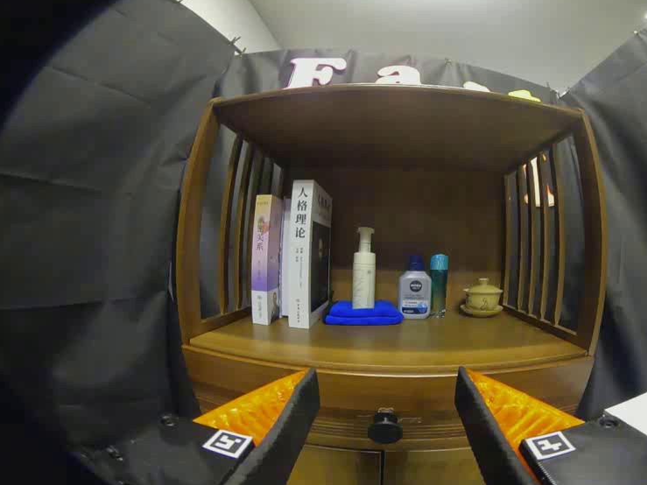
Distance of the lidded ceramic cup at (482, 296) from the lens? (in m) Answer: 0.481 m
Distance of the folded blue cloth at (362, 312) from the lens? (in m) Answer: 0.477 m
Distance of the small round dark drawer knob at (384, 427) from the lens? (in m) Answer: 0.227 m
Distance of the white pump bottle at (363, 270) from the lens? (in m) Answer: 0.545 m
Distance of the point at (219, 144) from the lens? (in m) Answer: 0.957 m
